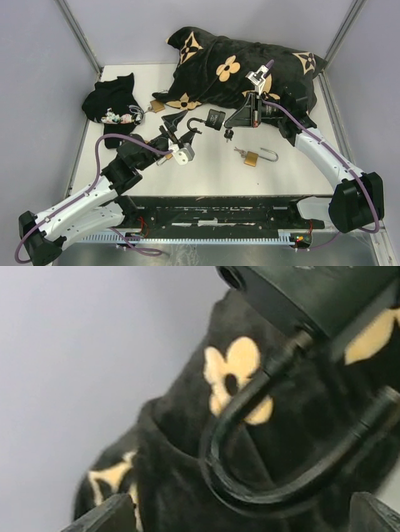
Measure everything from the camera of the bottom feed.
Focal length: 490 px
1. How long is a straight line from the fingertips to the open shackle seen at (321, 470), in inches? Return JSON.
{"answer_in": 1.2}
